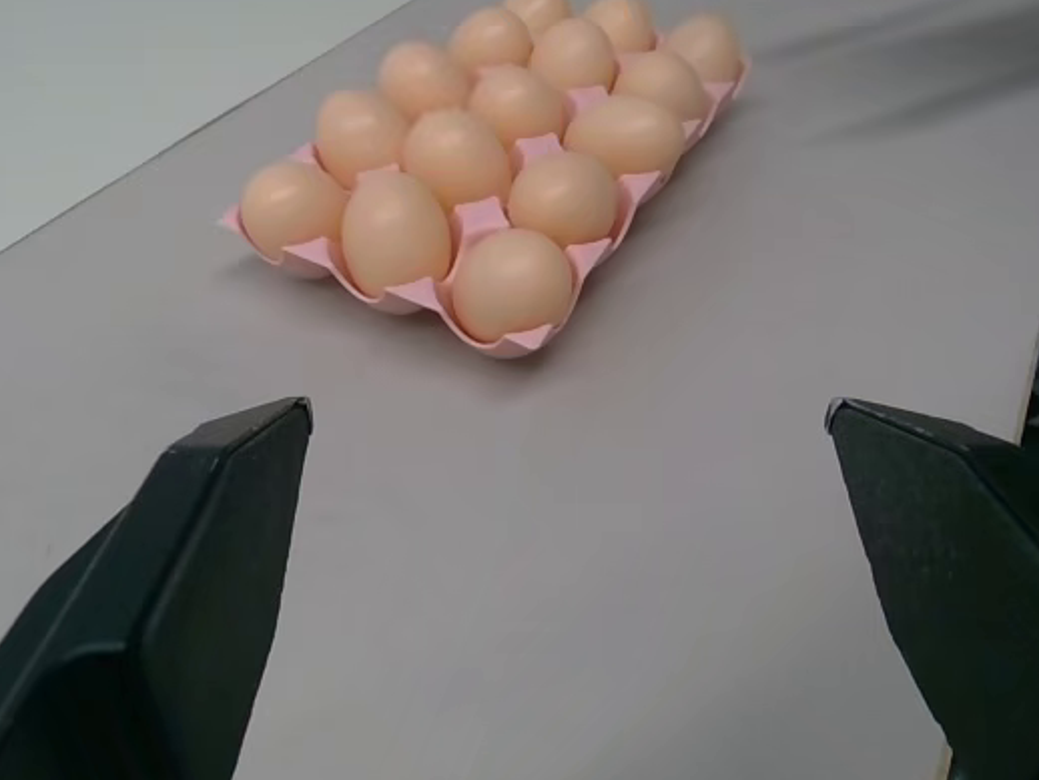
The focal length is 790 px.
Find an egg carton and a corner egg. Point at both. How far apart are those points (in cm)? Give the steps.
Egg carton: at (309, 259), depth ≈ 28.0 cm
Corner egg: at (636, 137), depth ≈ 29.7 cm
Offset across the image ≈ 12.9 cm
Depth offset = 29.7 - 28.0 = 1.7 cm
Distance = √(offset across the image² + depth offset²) = √(12.9² + 1.7²) = 13.0 cm
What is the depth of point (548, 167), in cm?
28.1
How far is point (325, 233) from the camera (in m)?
0.286
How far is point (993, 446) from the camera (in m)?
0.078
